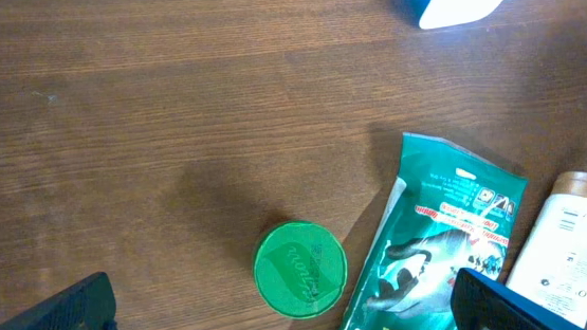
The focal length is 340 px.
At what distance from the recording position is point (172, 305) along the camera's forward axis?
299mm

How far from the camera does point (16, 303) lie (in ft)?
0.927

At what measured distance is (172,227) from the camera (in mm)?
310

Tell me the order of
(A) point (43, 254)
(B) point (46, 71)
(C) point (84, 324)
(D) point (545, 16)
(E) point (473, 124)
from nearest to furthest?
(C) point (84, 324) < (A) point (43, 254) < (B) point (46, 71) < (E) point (473, 124) < (D) point (545, 16)

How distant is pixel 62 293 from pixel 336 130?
0.967ft

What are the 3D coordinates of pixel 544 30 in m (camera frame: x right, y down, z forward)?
(0.290, -0.156, 0.401)

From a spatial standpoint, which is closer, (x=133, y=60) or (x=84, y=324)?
(x=84, y=324)

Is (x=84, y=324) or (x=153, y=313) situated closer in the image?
(x=84, y=324)

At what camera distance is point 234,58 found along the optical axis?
348mm

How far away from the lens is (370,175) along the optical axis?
0.344 meters

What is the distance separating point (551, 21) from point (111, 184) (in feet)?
1.679

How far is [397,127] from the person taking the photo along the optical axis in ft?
1.169

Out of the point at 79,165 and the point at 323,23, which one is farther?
the point at 323,23

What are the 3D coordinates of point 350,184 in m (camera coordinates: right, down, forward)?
(0.056, 0.019, 0.339)

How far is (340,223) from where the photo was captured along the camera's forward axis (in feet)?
1.085

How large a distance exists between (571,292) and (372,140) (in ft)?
0.726

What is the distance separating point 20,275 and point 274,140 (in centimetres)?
25.3

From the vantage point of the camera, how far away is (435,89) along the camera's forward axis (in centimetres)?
37.0

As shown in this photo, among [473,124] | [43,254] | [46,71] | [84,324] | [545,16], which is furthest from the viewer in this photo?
[545,16]

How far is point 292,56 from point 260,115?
0.238ft

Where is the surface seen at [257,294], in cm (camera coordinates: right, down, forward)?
(-3.3, 11.8, 31.0)

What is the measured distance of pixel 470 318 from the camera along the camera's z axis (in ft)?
0.285

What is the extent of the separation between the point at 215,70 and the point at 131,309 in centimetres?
23.5
